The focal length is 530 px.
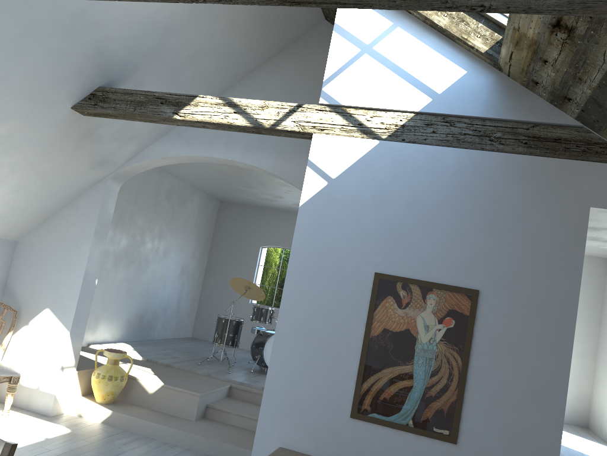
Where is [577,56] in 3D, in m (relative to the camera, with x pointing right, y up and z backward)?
(1.59, 1.00, -3.06)

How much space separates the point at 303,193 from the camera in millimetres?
4116

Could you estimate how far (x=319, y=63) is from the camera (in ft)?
18.6

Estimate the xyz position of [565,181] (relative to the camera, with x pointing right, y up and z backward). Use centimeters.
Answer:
(182, 32, -365)

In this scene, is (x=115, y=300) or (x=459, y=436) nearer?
(x=459, y=436)

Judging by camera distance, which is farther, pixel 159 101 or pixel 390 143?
pixel 159 101

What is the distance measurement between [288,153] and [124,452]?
3.41 metres

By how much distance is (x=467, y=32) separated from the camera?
3.89m

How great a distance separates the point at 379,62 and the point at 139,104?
2128 mm

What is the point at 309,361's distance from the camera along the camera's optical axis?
12.7 feet

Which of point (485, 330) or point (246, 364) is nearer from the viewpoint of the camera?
point (485, 330)

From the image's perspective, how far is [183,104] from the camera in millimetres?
4544

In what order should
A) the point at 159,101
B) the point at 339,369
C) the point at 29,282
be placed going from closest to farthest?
the point at 339,369
the point at 159,101
the point at 29,282

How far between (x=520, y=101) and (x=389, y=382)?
223cm

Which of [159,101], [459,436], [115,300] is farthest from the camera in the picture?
[115,300]

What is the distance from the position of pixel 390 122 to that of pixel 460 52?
736 mm

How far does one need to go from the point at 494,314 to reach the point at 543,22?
73.6 inches

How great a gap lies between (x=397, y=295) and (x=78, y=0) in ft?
10.6

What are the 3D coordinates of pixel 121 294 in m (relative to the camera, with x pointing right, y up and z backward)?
(-2.92, -1.07, -8.44)

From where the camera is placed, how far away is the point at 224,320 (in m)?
8.43

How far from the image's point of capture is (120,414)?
5.85 metres

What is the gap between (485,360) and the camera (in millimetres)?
3582

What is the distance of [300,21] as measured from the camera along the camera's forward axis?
553 cm
